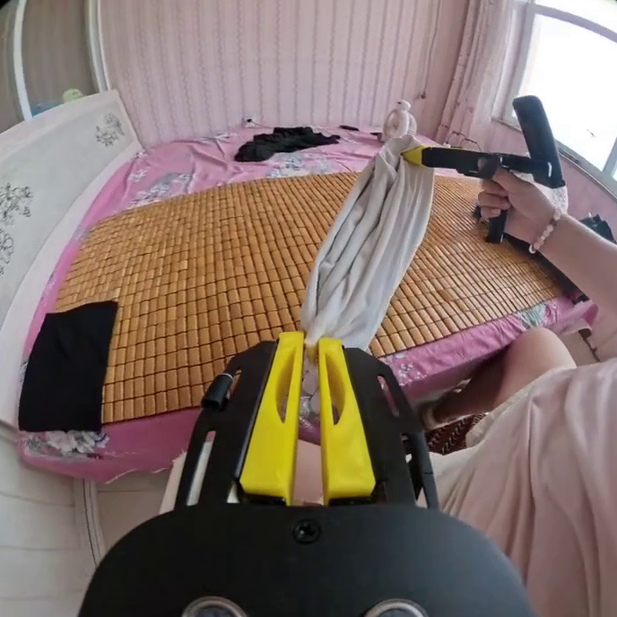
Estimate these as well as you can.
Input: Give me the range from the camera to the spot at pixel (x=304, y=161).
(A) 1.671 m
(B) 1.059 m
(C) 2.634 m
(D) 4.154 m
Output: B
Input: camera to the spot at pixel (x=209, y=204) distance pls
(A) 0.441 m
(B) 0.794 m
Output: B
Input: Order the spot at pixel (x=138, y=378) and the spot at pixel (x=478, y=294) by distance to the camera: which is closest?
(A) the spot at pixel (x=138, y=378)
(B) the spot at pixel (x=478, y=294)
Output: A
